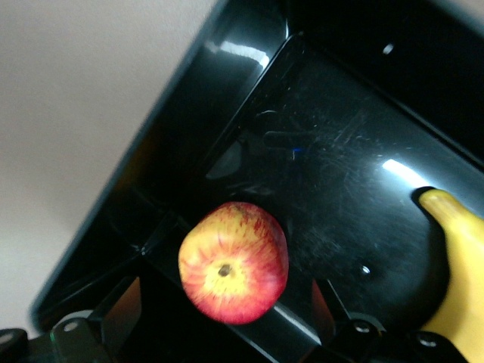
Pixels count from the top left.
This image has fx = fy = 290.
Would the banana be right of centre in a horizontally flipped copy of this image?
no

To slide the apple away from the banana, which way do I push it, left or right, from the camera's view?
left

